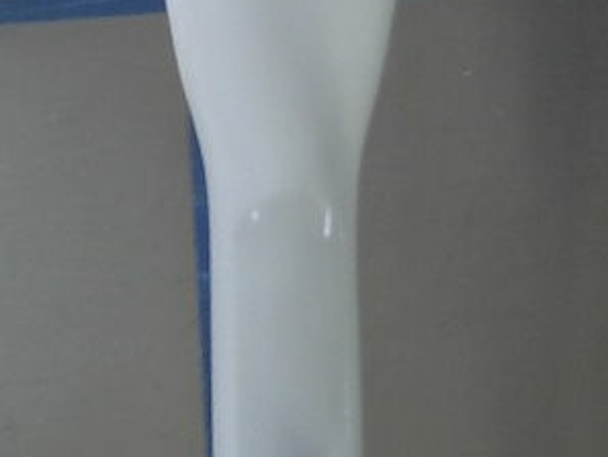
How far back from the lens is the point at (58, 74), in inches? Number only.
12.5
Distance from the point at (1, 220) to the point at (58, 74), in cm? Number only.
5.8
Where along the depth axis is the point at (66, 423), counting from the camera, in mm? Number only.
369
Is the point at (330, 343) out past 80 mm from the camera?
yep
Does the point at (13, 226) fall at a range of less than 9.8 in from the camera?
nope
